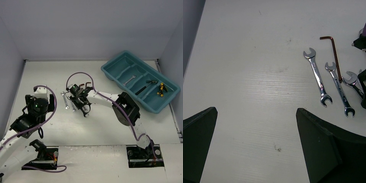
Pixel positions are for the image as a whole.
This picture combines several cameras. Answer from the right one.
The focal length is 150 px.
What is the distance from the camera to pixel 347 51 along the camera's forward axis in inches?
14.70

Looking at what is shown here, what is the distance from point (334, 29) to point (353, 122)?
0.23 meters

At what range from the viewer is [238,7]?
45.2cm

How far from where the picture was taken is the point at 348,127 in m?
0.33

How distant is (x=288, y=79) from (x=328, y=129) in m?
0.28

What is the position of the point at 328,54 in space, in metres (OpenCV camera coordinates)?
(0.131, -0.091, 0.377)

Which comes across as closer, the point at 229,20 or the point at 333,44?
the point at 333,44

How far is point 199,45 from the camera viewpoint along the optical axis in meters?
0.43

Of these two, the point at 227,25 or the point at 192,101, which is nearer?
the point at 192,101

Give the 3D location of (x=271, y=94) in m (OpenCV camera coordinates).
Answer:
(-0.008, 0.006, 0.363)

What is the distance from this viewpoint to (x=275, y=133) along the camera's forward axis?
1.102 ft

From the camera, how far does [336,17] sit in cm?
40.3

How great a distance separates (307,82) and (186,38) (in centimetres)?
38.7

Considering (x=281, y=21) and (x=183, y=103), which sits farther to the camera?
(x=281, y=21)

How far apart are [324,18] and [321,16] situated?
1.3 cm

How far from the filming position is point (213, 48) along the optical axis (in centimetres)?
42.0

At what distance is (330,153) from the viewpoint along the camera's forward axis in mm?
79
